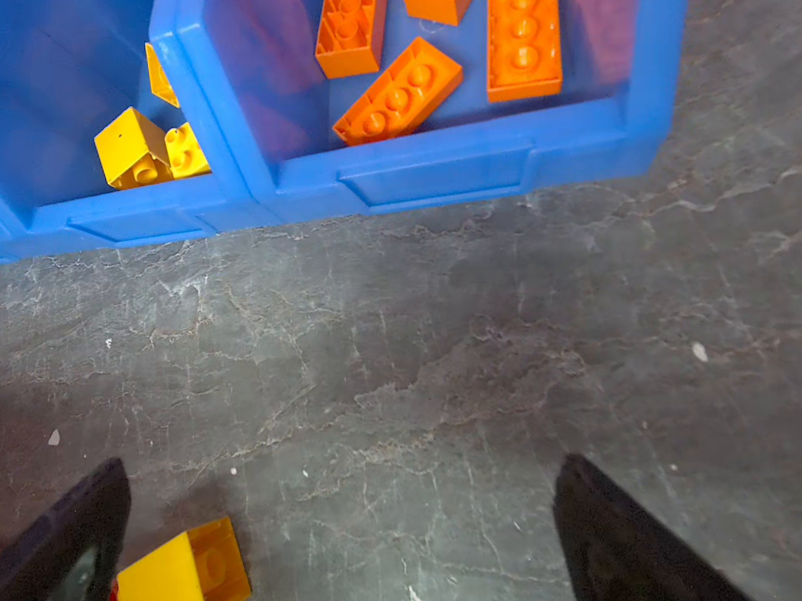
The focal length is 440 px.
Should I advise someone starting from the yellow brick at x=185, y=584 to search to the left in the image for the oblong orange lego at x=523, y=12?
no
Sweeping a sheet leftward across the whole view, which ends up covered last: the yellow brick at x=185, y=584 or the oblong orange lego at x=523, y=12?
the yellow brick
